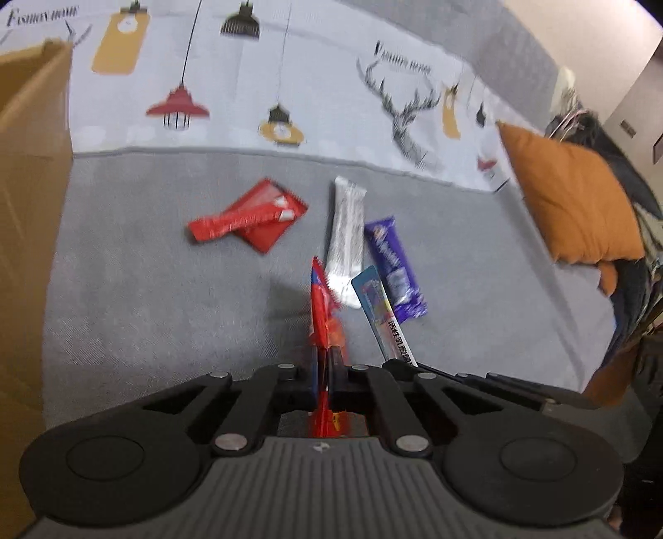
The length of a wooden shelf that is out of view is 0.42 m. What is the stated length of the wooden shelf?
The stated length of the wooden shelf is 0.42 m.
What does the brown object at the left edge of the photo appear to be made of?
It appears to be made of cardboard.
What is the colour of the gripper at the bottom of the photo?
Black and dark grey
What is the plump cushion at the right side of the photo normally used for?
It is normally used for resting or supporting the head or body.
What's the depth to pixel (180, 248)? Roughly is fine.
0.22 metres.
